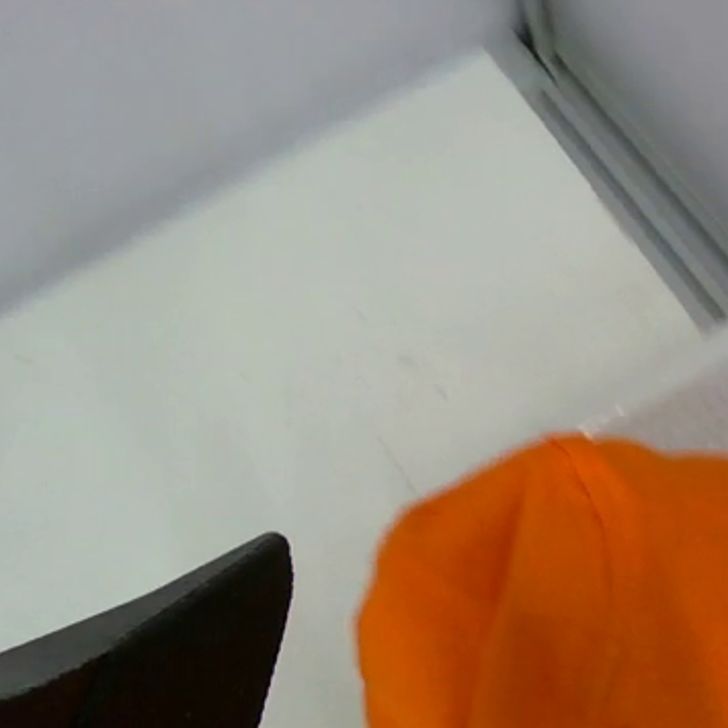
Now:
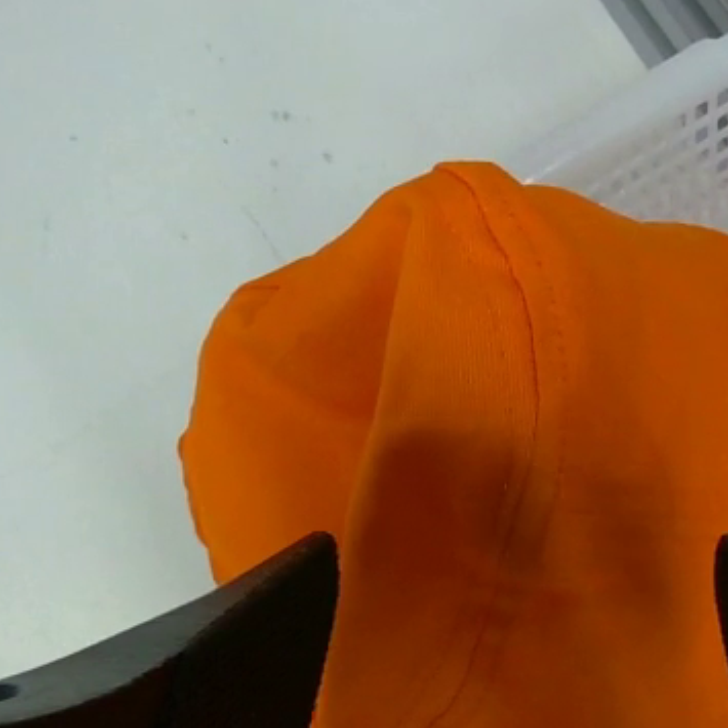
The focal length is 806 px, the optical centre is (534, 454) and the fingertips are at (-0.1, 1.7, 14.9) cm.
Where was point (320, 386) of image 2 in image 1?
[462, 578]
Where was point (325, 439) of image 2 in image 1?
[466, 614]
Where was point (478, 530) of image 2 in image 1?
[572, 677]
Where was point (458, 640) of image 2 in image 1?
out of view
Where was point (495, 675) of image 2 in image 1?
out of view
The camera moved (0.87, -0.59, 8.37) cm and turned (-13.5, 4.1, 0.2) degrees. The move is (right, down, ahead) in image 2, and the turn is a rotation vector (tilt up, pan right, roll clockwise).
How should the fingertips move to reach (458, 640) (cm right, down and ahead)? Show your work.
Match in image 1: out of view, so can't triangulate
Depth by eye ≈ 16.3 cm
Right of the camera = (x − centre x) × depth ÷ focal length = (458 − 534) × 16.3 ÷ 806 = -1.5 cm
Down from the camera = (y − centre y) × depth ÷ focal length = (640 − 454) × 16.3 ÷ 806 = 3.8 cm
Offset = (right, down, depth) − fingertips = (-1.5, 3.8, 16.3) − (-0.1, 1.7, 14.9) = (-1.4, 2.1, 1.4) cm
Would the fingertips close on that exact spot? no
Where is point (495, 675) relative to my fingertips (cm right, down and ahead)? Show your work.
Match in image 1: out of view, so can't triangulate
Depth by eye ≈ 16.6 cm
Right of the camera = (x − centre x) × depth ÷ focal length = (495 − 534) × 16.6 ÷ 806 = -0.8 cm
Down from the camera = (y − centre y) × depth ÷ focal length = (675 − 454) × 16.6 ÷ 806 = 4.6 cm
Offset = (right, down, depth) − fingertips = (-0.8, 4.6, 16.6) − (-0.1, 1.7, 14.9) = (-0.7, 2.9, 1.7) cm
Would the fingertips close on that exact spot? no
